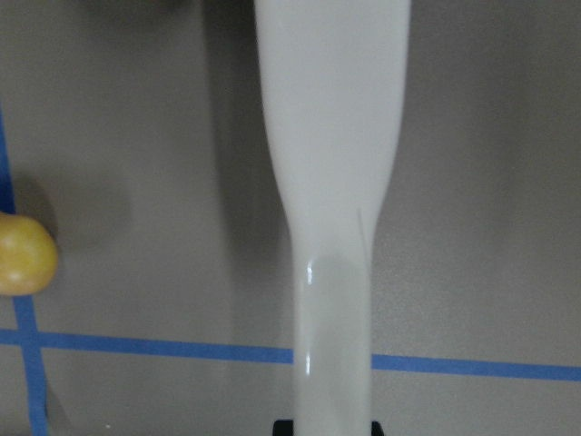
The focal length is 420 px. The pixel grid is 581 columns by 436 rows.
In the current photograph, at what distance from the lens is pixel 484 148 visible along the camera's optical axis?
183mm

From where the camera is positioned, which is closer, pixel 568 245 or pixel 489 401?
pixel 568 245

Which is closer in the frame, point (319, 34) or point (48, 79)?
point (319, 34)

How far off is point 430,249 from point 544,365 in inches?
4.02

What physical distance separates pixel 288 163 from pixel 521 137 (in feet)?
0.417

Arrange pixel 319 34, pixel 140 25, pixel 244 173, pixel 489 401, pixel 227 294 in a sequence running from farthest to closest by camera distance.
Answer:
pixel 489 401 > pixel 227 294 > pixel 244 173 > pixel 140 25 > pixel 319 34

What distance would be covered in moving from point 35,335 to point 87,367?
3.1 centimetres

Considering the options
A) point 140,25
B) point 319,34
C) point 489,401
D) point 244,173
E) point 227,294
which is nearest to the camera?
point 319,34

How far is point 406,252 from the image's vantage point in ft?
0.664

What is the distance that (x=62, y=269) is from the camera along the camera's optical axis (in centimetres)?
20.4

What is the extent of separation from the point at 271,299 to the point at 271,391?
0.060 metres

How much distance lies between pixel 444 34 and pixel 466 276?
0.372ft

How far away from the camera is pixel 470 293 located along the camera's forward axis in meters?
0.212

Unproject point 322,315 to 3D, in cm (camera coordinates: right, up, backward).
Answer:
(0.8, -2.6, -11.0)

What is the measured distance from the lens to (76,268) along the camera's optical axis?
0.668 feet

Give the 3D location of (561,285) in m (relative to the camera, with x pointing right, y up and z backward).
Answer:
(0.136, -0.035, -0.211)

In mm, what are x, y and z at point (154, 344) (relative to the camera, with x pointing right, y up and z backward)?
(-72, -68, -221)

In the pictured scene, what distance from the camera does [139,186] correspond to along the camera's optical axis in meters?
0.188

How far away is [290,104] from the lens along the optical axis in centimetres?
10.4

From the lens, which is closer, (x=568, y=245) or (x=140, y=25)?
(x=140, y=25)

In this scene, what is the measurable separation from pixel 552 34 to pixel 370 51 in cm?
10.8

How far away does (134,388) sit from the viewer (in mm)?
232

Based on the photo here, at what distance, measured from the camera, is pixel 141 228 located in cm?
19.6
